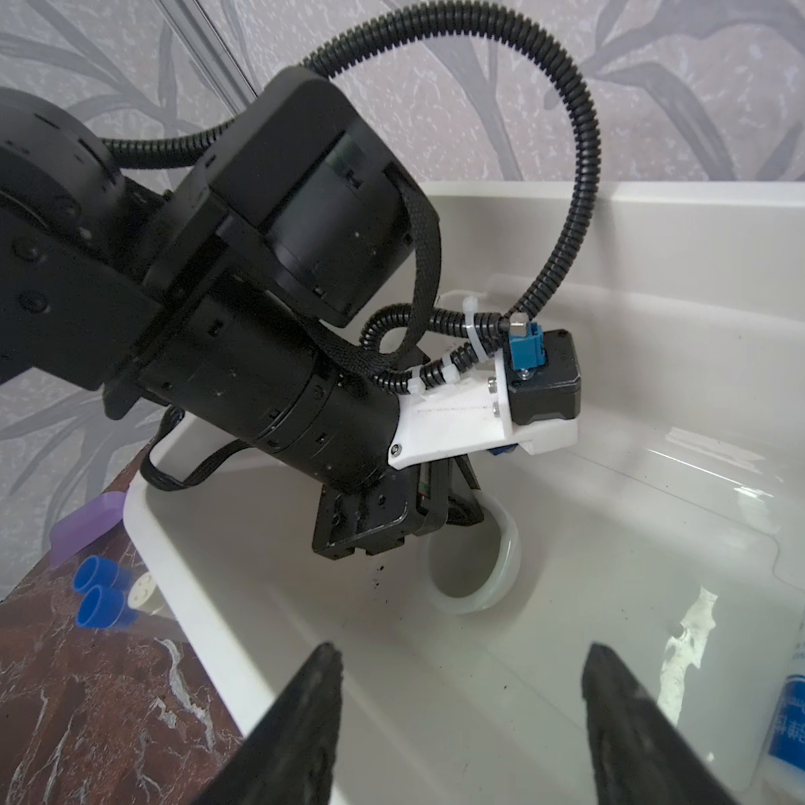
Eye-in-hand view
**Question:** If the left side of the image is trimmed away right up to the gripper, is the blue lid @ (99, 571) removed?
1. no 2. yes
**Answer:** 2

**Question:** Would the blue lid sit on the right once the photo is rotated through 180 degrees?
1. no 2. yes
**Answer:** 2

